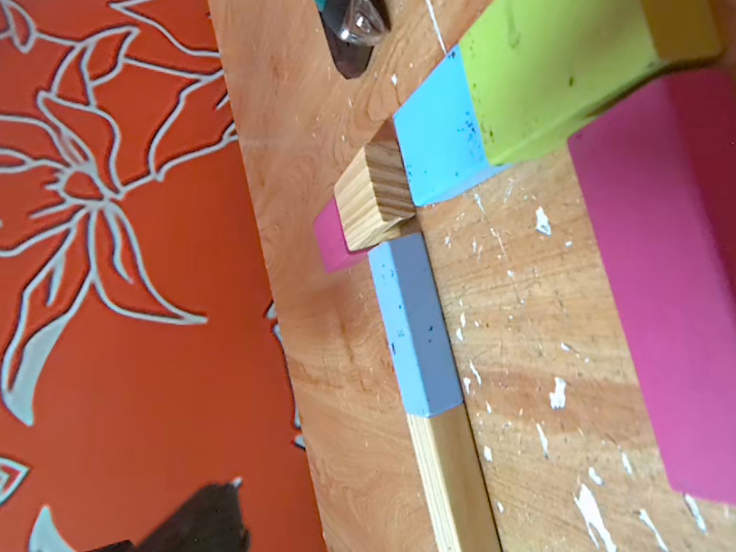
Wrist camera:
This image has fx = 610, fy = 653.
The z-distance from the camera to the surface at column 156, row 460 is 74.4cm.
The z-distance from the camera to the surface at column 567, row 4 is 9.6cm.
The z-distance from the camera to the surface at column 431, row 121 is 16.7cm.
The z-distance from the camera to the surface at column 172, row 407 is 74.9cm.
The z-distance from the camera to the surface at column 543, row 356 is 16.8cm.
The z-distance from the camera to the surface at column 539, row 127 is 11.4cm.
